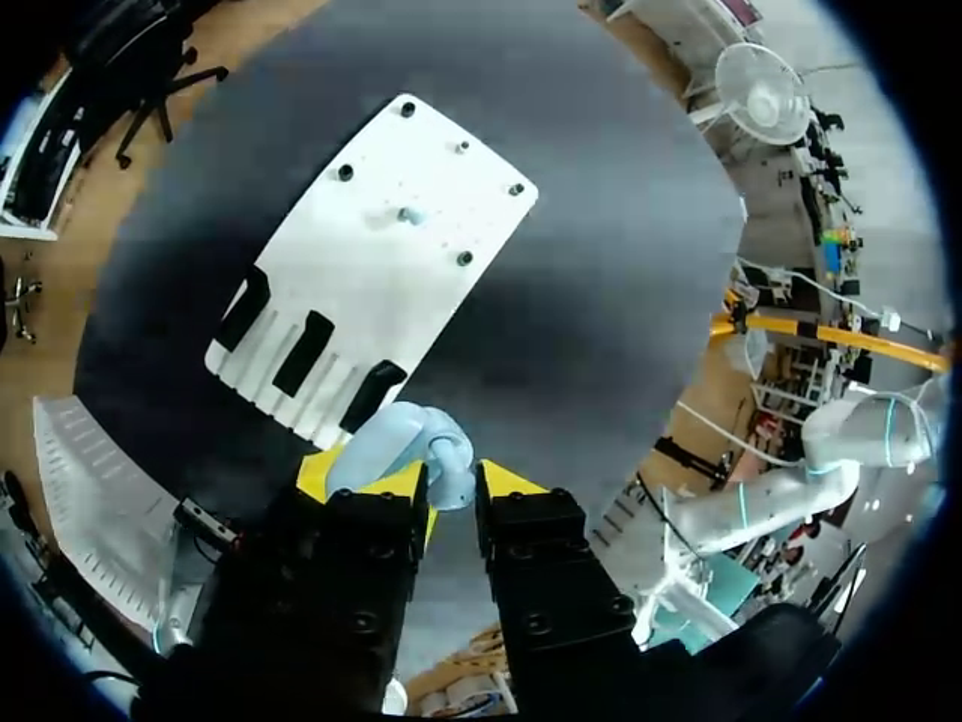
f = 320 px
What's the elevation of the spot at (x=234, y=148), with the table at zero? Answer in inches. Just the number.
0.0
